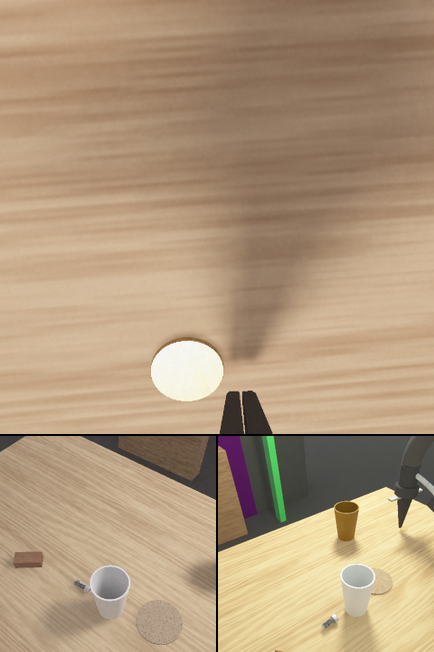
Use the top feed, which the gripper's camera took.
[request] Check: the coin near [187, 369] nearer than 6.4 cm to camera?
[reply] Nope
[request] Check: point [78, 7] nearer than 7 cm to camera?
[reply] Nope
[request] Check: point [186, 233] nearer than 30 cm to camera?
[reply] Yep
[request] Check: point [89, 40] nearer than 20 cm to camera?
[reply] Yep
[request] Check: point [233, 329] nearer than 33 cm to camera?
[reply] Yep
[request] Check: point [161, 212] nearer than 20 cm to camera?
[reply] Yep
